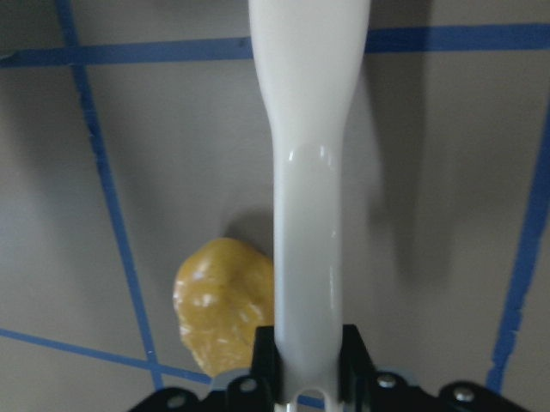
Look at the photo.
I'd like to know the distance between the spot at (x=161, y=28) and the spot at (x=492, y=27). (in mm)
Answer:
152
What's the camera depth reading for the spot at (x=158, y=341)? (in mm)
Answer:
304
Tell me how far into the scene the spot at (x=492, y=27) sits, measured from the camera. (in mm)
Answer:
159
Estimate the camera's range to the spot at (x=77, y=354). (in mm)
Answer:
345
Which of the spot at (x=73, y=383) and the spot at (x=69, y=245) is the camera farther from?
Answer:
spot at (x=73, y=383)
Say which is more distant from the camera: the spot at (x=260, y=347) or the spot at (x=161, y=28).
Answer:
spot at (x=161, y=28)
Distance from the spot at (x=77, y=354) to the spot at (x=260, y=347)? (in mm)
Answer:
280
